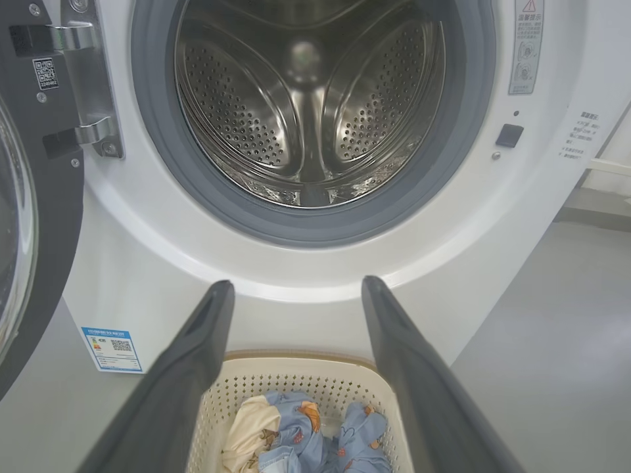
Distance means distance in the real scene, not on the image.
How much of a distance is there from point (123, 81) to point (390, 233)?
303 mm

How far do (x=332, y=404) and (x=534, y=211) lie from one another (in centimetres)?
37.0

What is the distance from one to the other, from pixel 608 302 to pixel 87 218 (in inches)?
45.80

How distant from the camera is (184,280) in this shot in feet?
1.247

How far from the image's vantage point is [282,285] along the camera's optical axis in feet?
1.370

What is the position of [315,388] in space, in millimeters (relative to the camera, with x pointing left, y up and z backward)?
(1, -224, -484)

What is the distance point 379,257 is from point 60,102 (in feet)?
1.125

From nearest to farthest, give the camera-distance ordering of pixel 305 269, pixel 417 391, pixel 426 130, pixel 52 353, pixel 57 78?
pixel 417 391 → pixel 57 78 → pixel 426 130 → pixel 305 269 → pixel 52 353

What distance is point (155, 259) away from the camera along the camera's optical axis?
0.358 meters

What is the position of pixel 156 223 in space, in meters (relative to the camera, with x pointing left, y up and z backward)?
(0.171, 0.014, -0.346)

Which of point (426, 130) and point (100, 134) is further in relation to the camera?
point (426, 130)

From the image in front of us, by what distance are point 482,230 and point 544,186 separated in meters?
0.074

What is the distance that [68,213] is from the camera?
25.6 cm

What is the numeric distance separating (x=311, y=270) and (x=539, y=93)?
29.6 cm

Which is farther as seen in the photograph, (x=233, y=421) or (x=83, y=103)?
(x=233, y=421)

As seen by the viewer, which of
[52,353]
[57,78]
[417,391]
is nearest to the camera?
[417,391]

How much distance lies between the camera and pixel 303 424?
15.99 inches

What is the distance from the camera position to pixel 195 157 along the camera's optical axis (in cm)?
31.6

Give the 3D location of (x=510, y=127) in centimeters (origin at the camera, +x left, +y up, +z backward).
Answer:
(-18.7, 10.5, -31.2)

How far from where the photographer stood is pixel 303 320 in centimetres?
44.1

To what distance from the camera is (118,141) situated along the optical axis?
28.1cm

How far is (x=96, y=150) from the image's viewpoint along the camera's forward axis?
0.283 metres

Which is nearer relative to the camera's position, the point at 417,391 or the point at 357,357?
the point at 417,391
